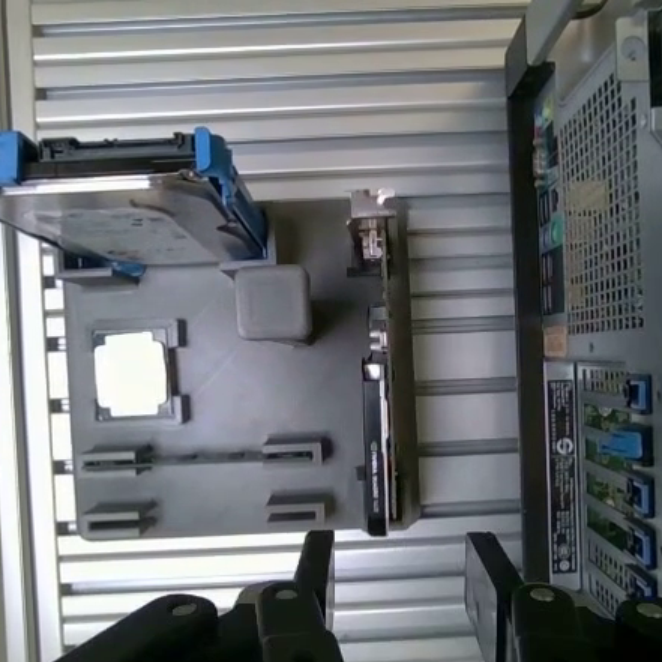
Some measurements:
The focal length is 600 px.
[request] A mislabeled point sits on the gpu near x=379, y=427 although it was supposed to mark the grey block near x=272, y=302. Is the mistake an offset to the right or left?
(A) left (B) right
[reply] (B)
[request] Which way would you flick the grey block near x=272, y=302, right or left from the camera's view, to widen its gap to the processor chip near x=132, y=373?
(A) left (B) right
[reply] (B)
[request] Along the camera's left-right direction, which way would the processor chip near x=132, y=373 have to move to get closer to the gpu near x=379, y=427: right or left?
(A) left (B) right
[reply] (B)
